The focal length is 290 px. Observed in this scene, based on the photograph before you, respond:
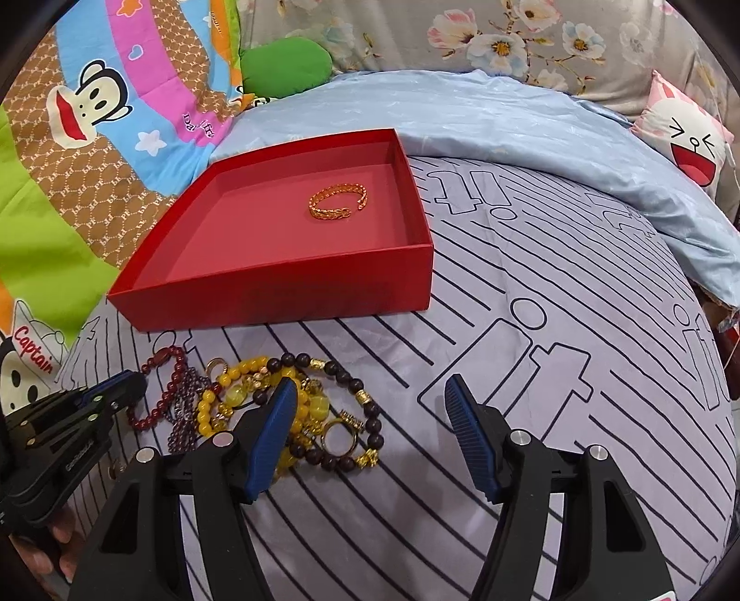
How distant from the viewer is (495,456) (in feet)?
0.224

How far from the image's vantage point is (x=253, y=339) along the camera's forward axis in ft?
0.576

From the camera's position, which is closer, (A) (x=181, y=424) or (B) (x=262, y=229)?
(A) (x=181, y=424)

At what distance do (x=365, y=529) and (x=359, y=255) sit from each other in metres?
0.131

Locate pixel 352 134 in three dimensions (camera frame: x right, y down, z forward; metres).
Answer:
(-0.022, -0.206, 0.290)

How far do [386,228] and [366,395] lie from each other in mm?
145

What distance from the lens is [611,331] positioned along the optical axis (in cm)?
14.6

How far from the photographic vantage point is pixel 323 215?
0.820 feet

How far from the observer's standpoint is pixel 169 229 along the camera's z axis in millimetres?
229

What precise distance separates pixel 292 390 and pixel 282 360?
0.118ft

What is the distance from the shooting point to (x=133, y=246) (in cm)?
29.3

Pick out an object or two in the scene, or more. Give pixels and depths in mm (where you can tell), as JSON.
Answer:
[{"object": "yellow bead bracelet", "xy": [241, 370]}, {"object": "striped sheet", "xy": [531, 287], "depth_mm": 178}]

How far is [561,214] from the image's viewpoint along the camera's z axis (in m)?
0.233

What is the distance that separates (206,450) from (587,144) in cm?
58.2

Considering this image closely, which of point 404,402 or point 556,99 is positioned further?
point 556,99

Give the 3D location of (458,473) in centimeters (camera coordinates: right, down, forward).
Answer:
(4.1, 7.6, 11.4)

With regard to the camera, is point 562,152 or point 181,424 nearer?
point 181,424

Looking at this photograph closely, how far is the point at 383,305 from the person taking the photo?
0.168 metres
